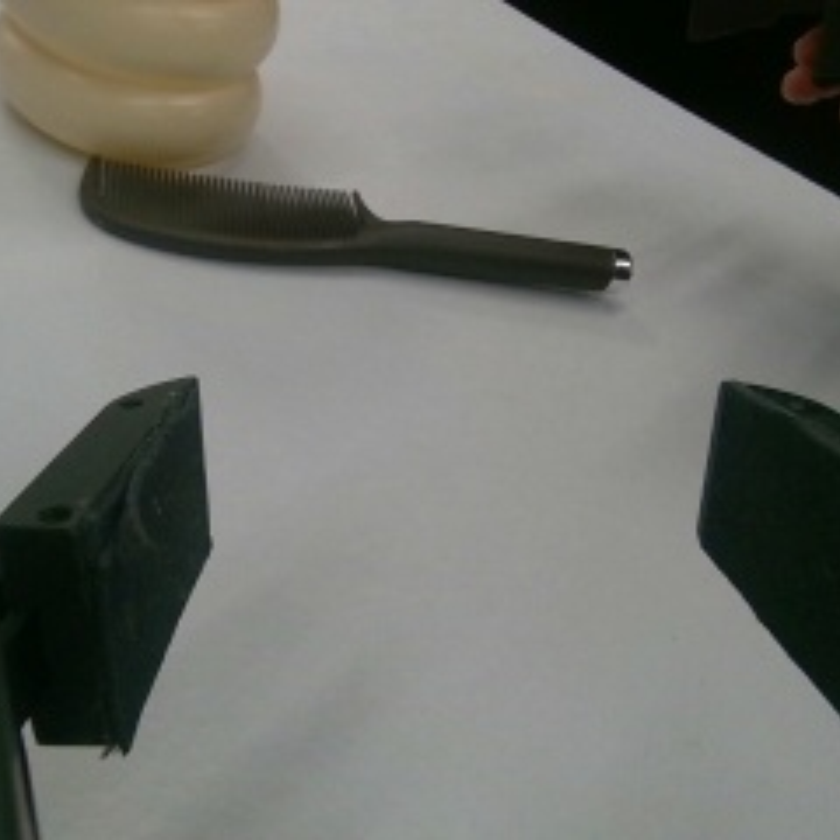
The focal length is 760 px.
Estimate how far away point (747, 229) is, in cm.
43.8
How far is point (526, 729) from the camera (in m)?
0.180
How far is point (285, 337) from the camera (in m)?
0.251
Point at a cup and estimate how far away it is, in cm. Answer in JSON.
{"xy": [138, 68], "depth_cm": 25.9}
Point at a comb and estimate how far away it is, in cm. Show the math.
Location: (334, 229)
Endpoints: (77, 199), (632, 269)
Size in the image = √((632 - 77)² + (269 - 199)²) = 559 px
True size ≈ 21.8 cm
Distance = focal length × true size / size in the image = 760 × 21.8 / 559 = 29.6 cm
